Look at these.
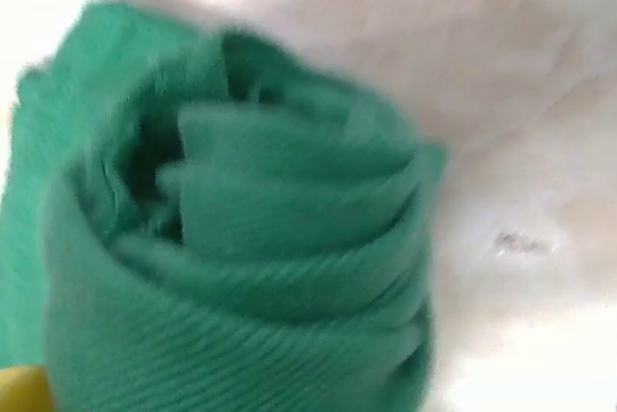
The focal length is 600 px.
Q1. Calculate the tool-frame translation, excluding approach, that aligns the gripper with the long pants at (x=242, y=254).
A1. 0.8 inches to the left, then 0.5 inches up

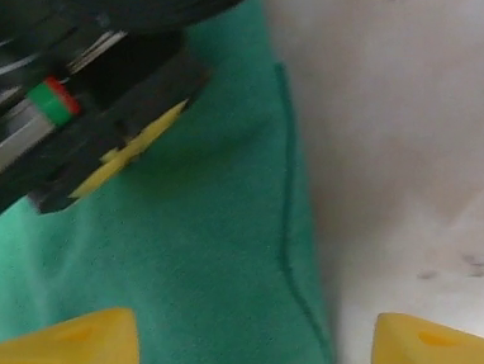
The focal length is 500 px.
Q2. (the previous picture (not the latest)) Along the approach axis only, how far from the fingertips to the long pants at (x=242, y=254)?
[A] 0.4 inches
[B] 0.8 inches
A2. B

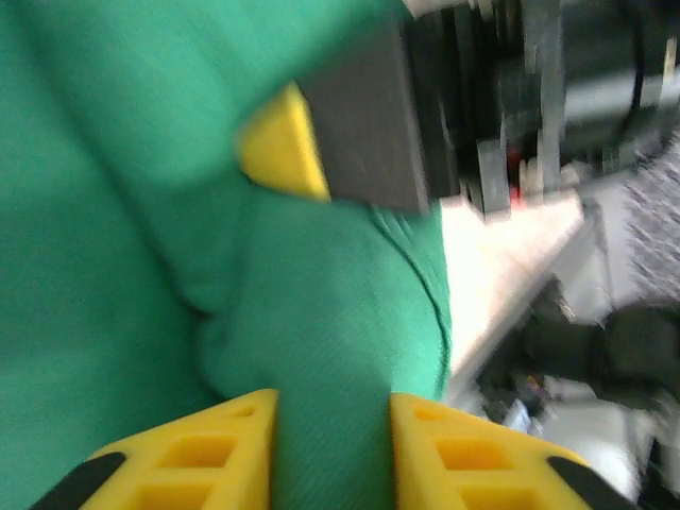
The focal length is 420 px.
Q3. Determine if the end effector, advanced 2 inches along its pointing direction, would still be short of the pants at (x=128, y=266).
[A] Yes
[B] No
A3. A

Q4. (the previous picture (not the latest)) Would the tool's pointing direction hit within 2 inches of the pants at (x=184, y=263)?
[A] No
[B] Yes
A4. B

